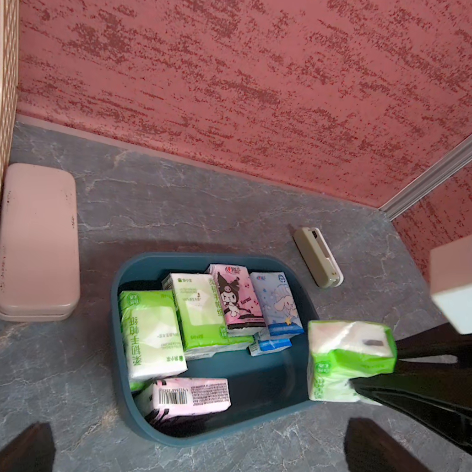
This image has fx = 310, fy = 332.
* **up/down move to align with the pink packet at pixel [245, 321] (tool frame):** 0.113 m down
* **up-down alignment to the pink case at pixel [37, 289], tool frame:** 0.057 m down
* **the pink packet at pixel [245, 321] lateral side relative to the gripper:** Right
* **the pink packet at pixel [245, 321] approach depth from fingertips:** 0.203 m
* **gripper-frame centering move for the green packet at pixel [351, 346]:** 0.097 m right, then 0.046 m down
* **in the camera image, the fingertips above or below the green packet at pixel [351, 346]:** Below
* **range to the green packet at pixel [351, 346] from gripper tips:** 0.140 m
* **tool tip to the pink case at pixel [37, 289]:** 0.234 m
